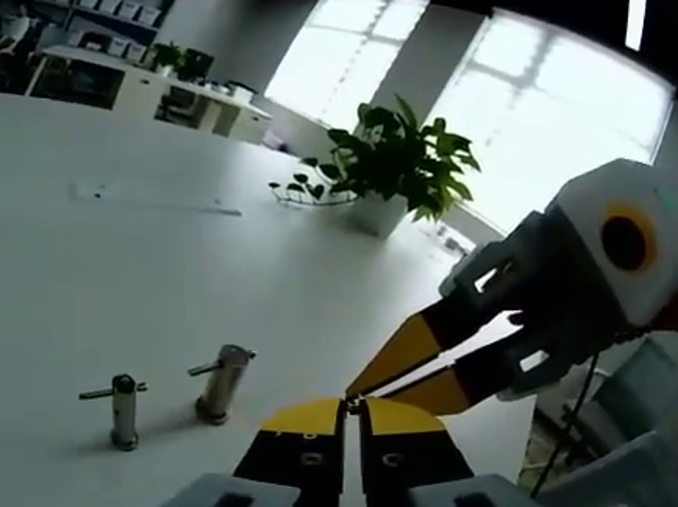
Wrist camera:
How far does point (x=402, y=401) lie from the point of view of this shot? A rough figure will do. 129 mm.
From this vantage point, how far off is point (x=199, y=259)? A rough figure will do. 378 mm.
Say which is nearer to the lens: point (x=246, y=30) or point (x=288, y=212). Point (x=288, y=212).
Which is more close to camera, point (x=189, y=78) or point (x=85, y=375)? Point (x=85, y=375).
